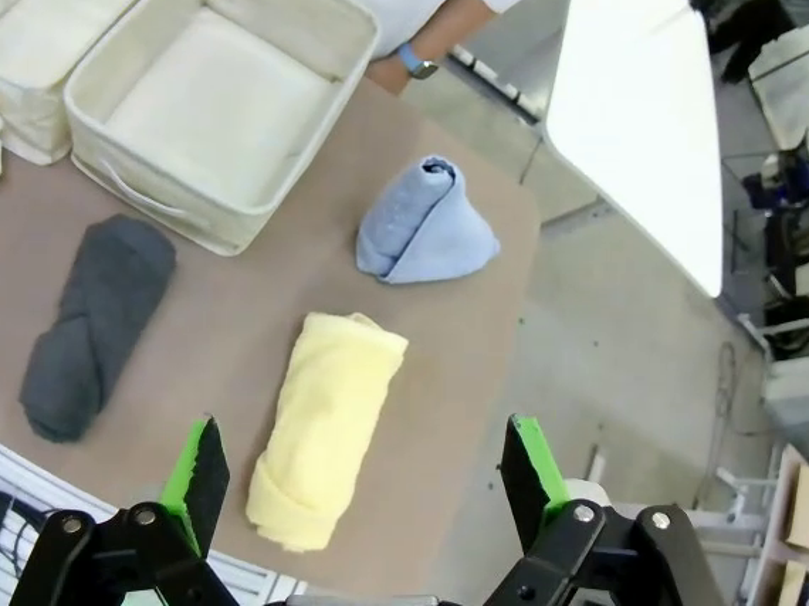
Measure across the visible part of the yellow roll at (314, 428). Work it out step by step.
Actual size ≈ 9.2 cm
Endpoints: (277, 415), (366, 447)
Size in pixels = √((366 − 277)² + (447 − 415)²) = 95 px
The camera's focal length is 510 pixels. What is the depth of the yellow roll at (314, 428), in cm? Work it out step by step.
Distance = focal length × actual size ÷ size in pixels = 510 × 9.2 ÷ 95 = 49.4 cm
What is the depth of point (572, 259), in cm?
206.9
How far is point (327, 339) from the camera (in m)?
0.50
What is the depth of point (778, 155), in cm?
257.9
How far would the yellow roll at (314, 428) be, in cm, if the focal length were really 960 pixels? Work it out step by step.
Distance = focal length × actual size ÷ size in pixels = 960 × 9.2 ÷ 95 = 93.0 cm
